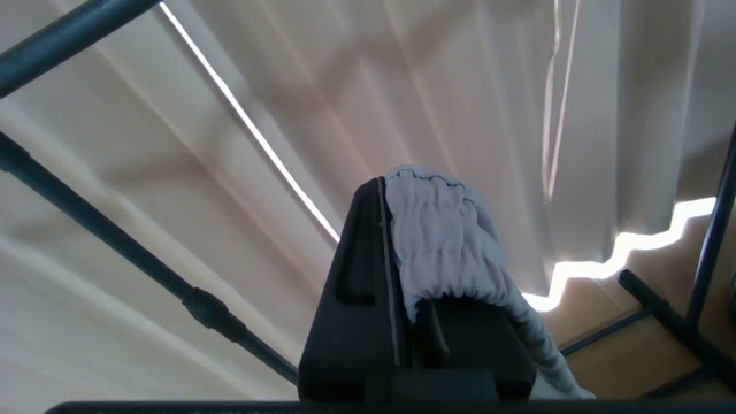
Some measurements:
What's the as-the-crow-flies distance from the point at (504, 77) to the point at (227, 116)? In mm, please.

It's about 498 millimetres.

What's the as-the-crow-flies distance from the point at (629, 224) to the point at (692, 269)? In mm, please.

It's about 193 millimetres.

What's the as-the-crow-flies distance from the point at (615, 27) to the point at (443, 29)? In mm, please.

It's about 333 millimetres.

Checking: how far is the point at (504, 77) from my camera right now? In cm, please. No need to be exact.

That's 69 centimetres.

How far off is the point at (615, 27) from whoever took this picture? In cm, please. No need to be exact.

Around 68 centimetres.

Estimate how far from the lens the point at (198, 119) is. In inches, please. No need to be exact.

The point at (198, 119) sits about 24 inches away.

